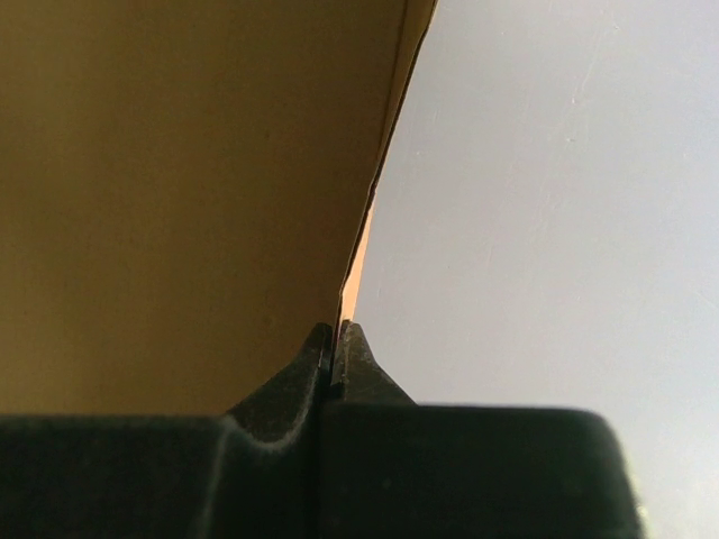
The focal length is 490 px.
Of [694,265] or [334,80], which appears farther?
[694,265]

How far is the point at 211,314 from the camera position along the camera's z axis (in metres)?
0.186

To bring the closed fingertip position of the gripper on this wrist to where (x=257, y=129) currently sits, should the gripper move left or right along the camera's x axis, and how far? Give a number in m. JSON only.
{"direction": "left", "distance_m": 0.029}

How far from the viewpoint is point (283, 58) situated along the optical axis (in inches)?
6.62

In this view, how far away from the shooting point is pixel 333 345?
0.409 feet

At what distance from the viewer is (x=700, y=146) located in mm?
498

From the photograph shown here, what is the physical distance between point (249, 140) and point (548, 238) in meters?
0.474

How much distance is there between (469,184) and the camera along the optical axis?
56.7cm

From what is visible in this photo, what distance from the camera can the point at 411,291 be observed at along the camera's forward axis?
2.040 feet

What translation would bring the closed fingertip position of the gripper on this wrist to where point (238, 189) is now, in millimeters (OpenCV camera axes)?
(-36, -48, 29)

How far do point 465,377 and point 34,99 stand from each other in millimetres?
568

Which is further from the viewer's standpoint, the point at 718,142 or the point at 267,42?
the point at 718,142

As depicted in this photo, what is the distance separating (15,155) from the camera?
0.607 ft

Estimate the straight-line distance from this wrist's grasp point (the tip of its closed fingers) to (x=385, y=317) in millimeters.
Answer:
496

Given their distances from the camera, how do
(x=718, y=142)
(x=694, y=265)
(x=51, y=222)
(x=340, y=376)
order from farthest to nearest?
(x=694, y=265)
(x=718, y=142)
(x=51, y=222)
(x=340, y=376)

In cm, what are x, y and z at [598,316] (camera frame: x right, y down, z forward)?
(28.9, 5.6, 58.5)

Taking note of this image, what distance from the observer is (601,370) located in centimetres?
60.8

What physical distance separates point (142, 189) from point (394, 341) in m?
0.500

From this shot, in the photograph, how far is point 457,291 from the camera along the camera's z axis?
610 mm

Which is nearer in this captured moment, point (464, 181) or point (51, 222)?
point (51, 222)

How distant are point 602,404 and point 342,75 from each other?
61.1cm

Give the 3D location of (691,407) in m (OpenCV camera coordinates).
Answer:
(0.415, 0.172, 0.599)

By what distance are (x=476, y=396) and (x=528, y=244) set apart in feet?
0.703

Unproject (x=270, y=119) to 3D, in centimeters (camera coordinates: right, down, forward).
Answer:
(-3.2, -5.3, 17.3)

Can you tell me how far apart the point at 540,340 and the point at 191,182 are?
1.731 feet

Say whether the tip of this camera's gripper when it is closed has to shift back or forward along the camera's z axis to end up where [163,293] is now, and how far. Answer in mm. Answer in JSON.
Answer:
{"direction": "forward", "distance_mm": 39}

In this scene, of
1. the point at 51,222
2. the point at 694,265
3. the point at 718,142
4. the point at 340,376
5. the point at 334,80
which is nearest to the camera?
the point at 340,376
